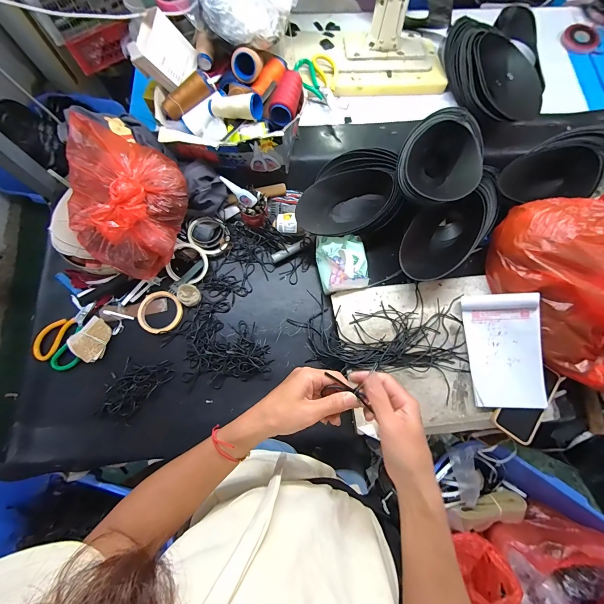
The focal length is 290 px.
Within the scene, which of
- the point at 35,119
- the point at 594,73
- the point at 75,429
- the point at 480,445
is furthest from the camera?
the point at 35,119

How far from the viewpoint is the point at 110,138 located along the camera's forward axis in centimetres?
54.6

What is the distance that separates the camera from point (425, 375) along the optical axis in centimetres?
60.2

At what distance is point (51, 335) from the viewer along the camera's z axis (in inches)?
25.34

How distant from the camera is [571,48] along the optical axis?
2.549 feet

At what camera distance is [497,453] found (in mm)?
680

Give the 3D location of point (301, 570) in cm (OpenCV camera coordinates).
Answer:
(-0.1, 20.3, 22.1)

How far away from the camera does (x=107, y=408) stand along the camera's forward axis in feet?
1.910

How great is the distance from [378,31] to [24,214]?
5.621ft

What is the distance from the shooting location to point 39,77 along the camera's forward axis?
64.46 inches

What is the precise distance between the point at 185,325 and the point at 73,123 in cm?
42.4

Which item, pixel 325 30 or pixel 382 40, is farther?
pixel 325 30

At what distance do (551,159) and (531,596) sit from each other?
3.229ft

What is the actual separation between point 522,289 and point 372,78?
0.606m

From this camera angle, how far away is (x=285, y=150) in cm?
61.5

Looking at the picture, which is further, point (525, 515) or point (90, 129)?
point (525, 515)

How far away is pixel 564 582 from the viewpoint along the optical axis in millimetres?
636

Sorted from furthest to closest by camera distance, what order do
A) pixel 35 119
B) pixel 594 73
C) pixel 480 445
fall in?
pixel 35 119 > pixel 594 73 > pixel 480 445

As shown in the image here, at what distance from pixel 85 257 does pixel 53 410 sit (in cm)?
32.2

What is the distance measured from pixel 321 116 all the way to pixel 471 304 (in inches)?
22.38

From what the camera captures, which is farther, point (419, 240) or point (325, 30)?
point (325, 30)

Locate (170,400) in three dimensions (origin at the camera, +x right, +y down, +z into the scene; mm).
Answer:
(-275, 205, 611)

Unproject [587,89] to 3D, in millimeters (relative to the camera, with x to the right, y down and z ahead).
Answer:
(744, -554, 761)
